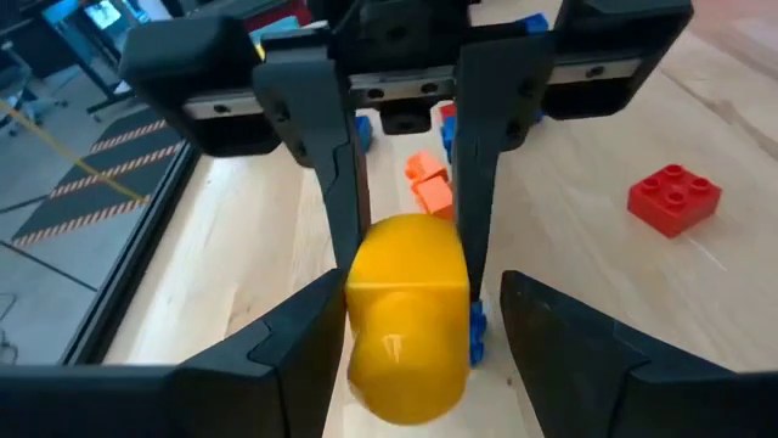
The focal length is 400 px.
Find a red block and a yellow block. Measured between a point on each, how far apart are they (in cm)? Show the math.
Red block: pixel (674, 198), depth: about 21.9 cm
Yellow block: pixel (406, 284), depth: about 9.3 cm
Difference in the image plane: about 15.7 cm
Depth difference = 21.9 - 9.3 = 12.6 cm
Total distance = sqrt(difference in the image plane^2 + depth difference^2) = sqrt(15.7^2 + 12.6^2) = 20.1 cm
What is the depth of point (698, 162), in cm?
25.2
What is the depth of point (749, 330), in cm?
18.1
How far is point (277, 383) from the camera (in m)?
0.06
